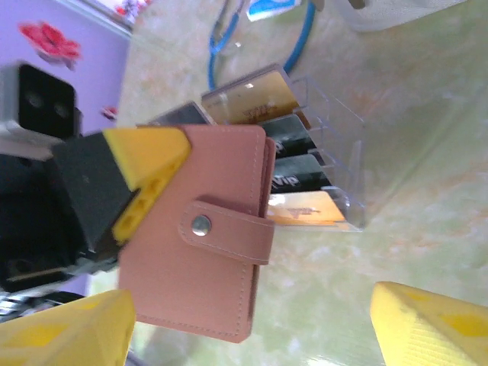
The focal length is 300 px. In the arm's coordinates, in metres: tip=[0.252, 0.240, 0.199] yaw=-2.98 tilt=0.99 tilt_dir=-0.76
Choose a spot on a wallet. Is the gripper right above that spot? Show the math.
Wallet: pixel (192, 258)
Going straight down, the gripper lands at: (418, 280)
Offset right in the image ≈ -0.058 m
Offset up in the image ≈ 0.016 m
Image right, in the arm's axes = (cos(yaw), sin(yaw)) = (cos(-2.98), sin(-2.98)) = (-0.987, -0.161)
Image up, in the arm's axes = (-sin(yaw), cos(yaw)) = (0.161, -0.987)
Move = offset right × image right + offset up × image up = -0.058 × (-0.987, -0.161) + 0.016 × (0.161, -0.987) = (0.060, -0.006) m
New position = tip + move = (0.252, 0.240) + (0.060, -0.006) = (0.312, 0.234) m
Distance to move = √(0.060² + (-0.006)²) = 0.060 m
Lined up (within 0.02 m)? 0.060 ≥ 0.02, so no
